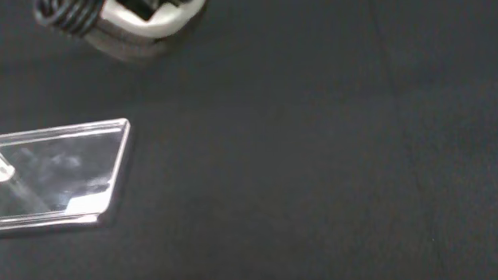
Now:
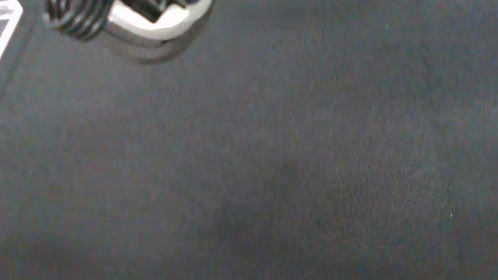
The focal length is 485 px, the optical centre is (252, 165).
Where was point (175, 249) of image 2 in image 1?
[265, 273]
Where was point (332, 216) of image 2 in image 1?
[364, 245]
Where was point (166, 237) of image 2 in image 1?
[258, 267]
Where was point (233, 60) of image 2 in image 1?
[283, 150]
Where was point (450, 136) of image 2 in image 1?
[431, 191]
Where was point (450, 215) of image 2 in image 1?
[437, 239]
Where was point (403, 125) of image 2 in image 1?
[401, 186]
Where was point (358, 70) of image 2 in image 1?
[368, 152]
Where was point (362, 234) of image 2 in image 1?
[384, 254]
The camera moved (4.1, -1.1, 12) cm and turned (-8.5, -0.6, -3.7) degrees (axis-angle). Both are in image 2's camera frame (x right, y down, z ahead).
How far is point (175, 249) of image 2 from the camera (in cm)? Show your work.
Match in image 1: (265, 273)
Lens distortion: small
Corrected for the turn = (265, 273) rotated by (8.5, 0.6, 3.7) degrees = (265, 200)
Disparity in x = 265 − 175 = 90 px
Pixels from centre = 265 − 252 = 13 px
Depth = (focal length × move right − pixels from centre × move ahead) / disparity = (485 × 4.1 − 13 × 12) / 90 = (1988.5 − 156) / 90 = 1832.5 / 90 = 20.4 cm
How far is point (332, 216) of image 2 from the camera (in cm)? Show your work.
Match in image 1: (364, 245)
Lens distortion: small
Corrected for the turn = (364, 245) rotated by (8.5, 0.6, 3.7) degrees = (365, 180)
Disparity in y = 180 − 216 = -36 px
Pixels from centre = 180 − 165 = 15 px
Depth = (focal length × move down − pixels from centre × move ahead) / disparity = (485 × (-1.1) − 15 × 12) / (-36) = (-533.5 − 180) / (-36) = -713.5 / (-36) = 19.8 cm
